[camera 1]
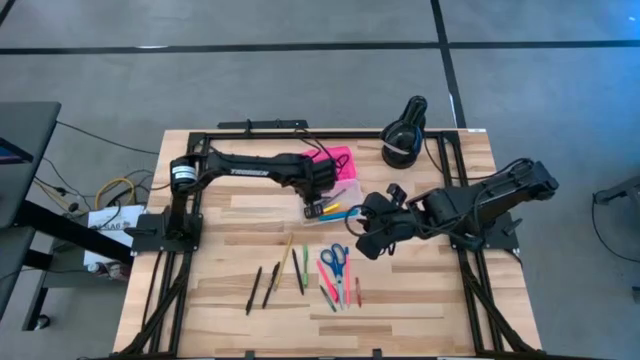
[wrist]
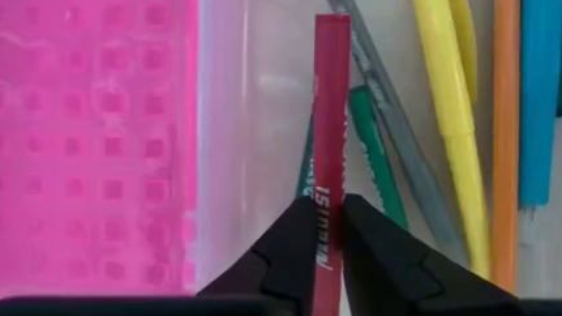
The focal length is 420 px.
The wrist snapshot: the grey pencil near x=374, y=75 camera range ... 5.8 in.
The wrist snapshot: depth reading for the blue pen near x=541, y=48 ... 5.2 in.
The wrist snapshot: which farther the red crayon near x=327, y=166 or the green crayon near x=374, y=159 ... The green crayon.
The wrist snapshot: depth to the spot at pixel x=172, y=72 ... 6.3 in.
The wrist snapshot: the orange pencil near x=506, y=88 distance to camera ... 5.3 in.
